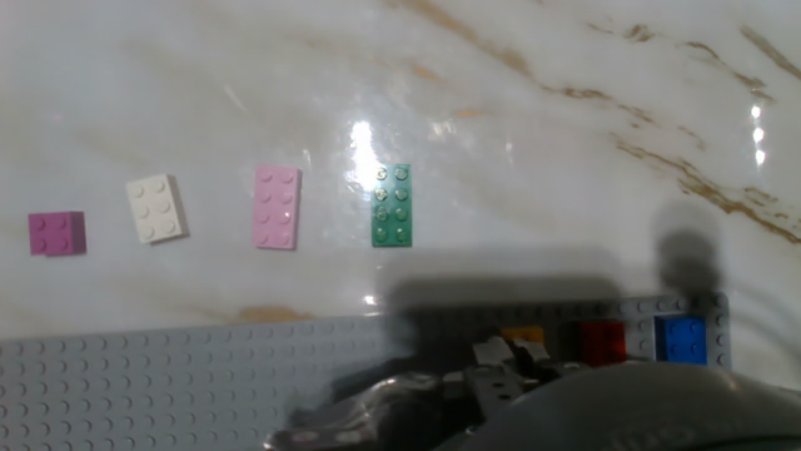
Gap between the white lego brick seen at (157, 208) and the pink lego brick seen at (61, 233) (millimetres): 21
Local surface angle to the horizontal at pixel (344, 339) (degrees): 1
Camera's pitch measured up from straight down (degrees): 2
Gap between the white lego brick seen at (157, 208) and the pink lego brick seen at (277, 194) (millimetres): 25
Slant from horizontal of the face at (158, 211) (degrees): 7
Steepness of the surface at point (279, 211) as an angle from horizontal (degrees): 2
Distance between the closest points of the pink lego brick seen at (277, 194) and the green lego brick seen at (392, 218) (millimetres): 28
